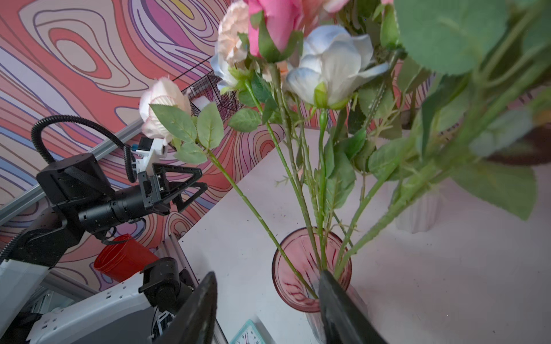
Which is further off, the surface at (305, 47) or the surface at (217, 212)? Answer: the surface at (217, 212)
What is the depth value of the surface at (296, 61)? Answer: about 162 millimetres
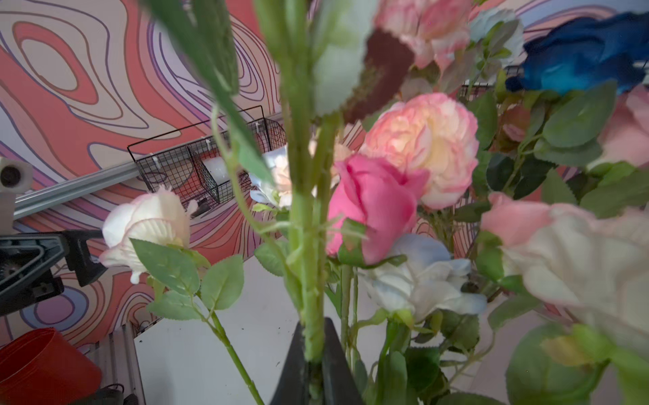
Which is further off, the surface at (99, 385) or the surface at (148, 336)? Answer: the surface at (148, 336)
What is the depth value of the surface at (360, 224)? Answer: about 112 millimetres
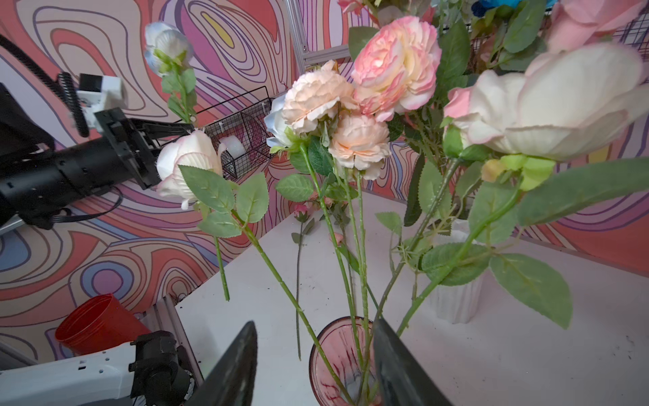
Which is further off, the surface at (362, 336) or the surface at (520, 102)? Answer: the surface at (362, 336)
What is the depth value of the surface at (237, 196)? Answer: about 233 millimetres
